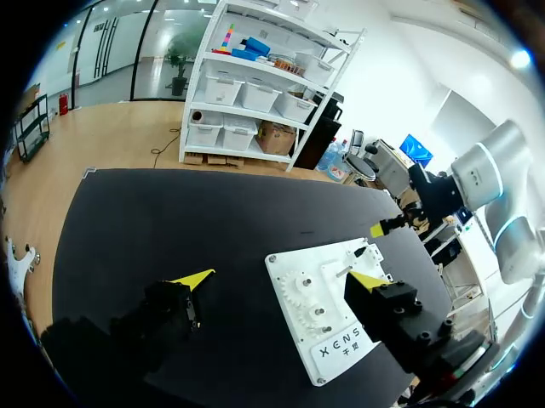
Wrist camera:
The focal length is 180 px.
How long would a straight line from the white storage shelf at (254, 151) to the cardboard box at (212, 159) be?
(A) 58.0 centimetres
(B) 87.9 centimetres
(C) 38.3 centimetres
C
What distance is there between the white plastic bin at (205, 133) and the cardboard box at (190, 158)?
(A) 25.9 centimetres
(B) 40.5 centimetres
A
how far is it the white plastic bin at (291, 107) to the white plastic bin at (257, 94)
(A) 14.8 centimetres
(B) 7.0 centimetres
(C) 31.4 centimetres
C
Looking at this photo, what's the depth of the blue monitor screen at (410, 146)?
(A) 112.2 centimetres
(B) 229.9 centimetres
B
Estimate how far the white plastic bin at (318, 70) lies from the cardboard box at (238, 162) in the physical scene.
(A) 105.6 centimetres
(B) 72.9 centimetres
A
